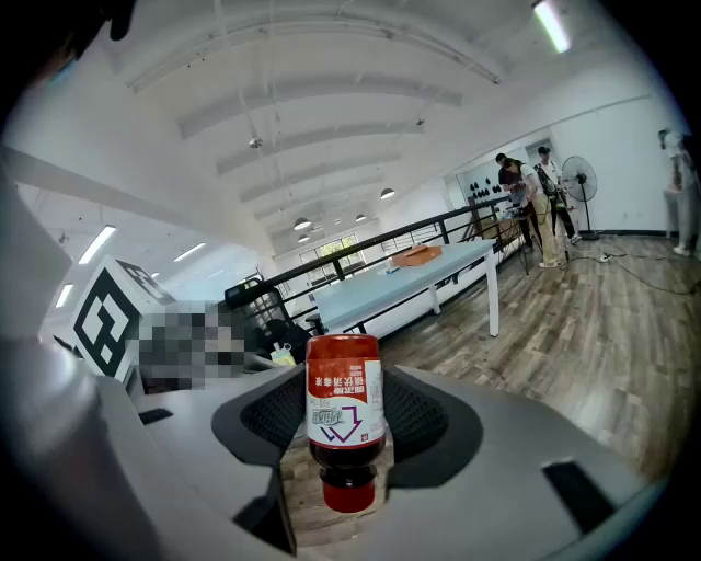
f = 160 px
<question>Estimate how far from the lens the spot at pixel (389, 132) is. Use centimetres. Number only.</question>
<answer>311.9</answer>
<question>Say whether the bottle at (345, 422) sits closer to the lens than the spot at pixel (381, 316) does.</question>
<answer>yes</answer>
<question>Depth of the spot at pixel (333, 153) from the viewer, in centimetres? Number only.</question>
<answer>333.8</answer>
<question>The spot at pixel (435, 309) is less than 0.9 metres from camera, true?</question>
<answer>no</answer>
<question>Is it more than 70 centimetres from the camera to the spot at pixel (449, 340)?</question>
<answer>yes</answer>
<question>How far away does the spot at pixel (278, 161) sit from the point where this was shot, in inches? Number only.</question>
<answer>113.7</answer>
